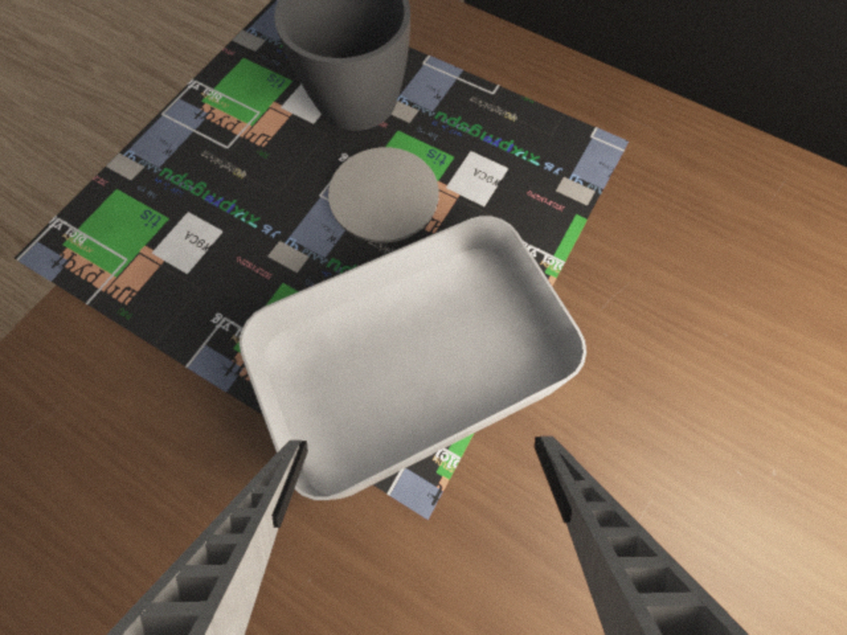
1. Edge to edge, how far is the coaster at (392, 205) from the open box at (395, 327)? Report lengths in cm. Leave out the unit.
3.2
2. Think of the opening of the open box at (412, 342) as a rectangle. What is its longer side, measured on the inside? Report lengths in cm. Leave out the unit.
21.1
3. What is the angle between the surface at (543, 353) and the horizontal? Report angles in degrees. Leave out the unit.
0
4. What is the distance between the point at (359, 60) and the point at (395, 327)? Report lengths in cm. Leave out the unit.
20.6
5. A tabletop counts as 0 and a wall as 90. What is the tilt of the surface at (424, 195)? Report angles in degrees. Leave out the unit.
0
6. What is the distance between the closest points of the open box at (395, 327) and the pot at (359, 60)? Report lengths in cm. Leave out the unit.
14.1
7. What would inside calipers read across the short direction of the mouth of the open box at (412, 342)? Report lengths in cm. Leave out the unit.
13.4
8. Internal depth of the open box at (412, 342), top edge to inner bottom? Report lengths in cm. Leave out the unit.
4.7
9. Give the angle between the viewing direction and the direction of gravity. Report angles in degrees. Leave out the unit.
20
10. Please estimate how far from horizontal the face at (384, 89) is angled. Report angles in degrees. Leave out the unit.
80
